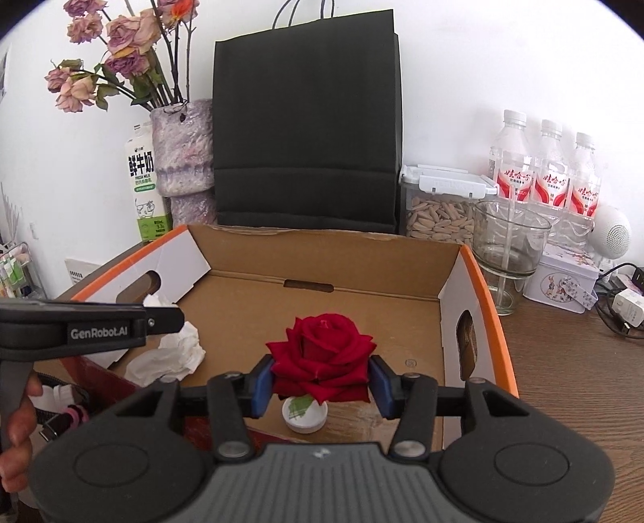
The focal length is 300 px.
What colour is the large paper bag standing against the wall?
The large paper bag is black.
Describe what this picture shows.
A black gripper holds a red rose over an open cardboard box on a wooden table, with a vase of flowers, a shopping bag, a clear container and plastic bottles behind it.
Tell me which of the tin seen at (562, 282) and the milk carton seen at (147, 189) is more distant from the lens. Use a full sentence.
Of the tin seen at (562, 282) and the milk carton seen at (147, 189), the one with the larger depth is the milk carton.
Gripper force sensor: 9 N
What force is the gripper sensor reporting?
The gripper sensor is reporting 9 N.
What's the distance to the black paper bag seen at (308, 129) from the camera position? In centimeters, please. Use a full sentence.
The z-distance from the camera to the black paper bag seen at (308, 129) is 31.8 centimetres.
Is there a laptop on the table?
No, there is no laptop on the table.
